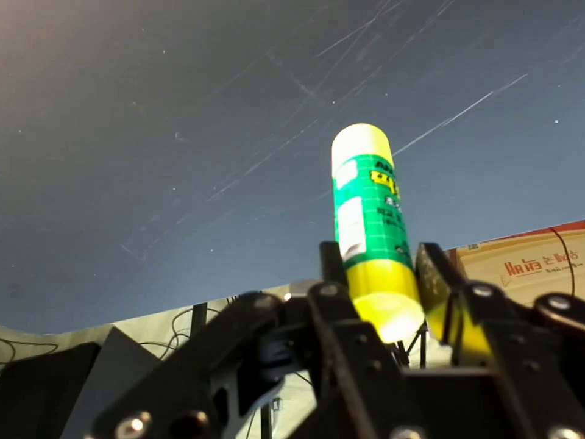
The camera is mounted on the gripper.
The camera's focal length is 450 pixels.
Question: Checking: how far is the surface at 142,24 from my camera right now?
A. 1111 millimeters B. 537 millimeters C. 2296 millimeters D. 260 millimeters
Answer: D

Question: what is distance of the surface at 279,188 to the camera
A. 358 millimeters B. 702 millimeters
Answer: A

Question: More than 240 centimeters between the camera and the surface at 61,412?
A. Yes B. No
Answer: B

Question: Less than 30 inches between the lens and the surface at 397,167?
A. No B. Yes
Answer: B

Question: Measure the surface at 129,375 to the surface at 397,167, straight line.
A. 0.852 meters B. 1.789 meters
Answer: B

